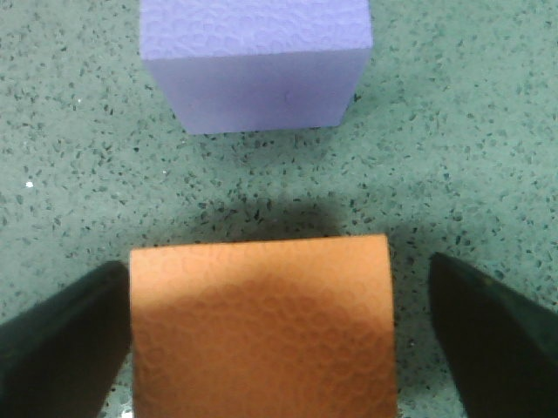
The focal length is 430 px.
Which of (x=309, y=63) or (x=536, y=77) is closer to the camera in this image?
(x=309, y=63)

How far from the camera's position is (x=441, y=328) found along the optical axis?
0.323 ft

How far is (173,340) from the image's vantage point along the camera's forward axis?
92mm

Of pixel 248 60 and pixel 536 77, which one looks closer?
pixel 248 60

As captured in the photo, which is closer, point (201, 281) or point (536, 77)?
point (201, 281)

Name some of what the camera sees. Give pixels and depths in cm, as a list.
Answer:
- purple foam cube [257,62]: 11.2 cm

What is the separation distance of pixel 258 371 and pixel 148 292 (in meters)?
0.029

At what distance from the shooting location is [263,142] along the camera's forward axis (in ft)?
0.544

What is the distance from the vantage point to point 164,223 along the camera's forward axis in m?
0.159

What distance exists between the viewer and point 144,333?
0.092m

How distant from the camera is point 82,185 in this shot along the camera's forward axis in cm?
16.2

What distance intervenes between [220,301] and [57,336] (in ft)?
0.108

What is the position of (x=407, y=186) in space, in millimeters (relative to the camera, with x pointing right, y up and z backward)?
(48, 1, -162)

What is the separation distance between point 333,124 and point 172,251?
0.089 meters

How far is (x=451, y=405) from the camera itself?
0.147 metres

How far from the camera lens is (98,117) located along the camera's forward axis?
0.168m

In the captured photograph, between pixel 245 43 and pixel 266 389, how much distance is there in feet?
0.267

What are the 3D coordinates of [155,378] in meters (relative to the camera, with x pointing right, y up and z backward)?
(-0.026, -0.040, -0.090)
